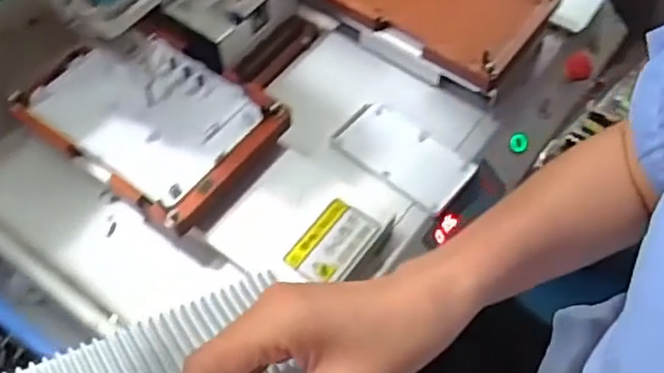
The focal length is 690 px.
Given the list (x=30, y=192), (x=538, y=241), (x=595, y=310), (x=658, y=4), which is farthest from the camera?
(x=658, y=4)

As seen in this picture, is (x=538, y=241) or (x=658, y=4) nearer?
(x=538, y=241)

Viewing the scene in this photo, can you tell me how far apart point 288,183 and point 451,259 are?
0.988ft

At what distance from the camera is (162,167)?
0.60m

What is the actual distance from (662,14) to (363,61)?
2.823 ft

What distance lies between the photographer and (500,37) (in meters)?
0.70

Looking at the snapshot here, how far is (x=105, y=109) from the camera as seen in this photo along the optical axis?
63.6 cm

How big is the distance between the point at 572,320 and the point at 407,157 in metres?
0.21

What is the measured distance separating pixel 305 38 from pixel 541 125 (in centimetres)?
27.1

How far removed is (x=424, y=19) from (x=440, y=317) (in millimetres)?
448

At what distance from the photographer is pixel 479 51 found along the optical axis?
0.69m

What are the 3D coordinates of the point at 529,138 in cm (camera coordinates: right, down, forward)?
(20.6, -4.9, 71.9)

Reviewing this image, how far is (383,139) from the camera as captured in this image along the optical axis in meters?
0.69

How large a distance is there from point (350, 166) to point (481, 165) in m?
0.14

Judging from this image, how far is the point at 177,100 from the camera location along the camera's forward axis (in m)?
0.65

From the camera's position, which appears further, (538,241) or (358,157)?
(358,157)

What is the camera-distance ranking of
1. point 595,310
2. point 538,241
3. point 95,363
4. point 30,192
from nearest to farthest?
1. point 95,363
2. point 538,241
3. point 595,310
4. point 30,192

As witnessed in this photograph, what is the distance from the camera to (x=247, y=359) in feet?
0.99

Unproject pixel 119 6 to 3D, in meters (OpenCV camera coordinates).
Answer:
(-0.159, -0.134, 0.517)

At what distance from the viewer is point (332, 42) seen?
754mm

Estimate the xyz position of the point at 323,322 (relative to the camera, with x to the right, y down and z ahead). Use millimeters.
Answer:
(-4, 61, 307)

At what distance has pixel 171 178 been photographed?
59.5cm

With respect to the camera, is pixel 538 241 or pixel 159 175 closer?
pixel 538 241
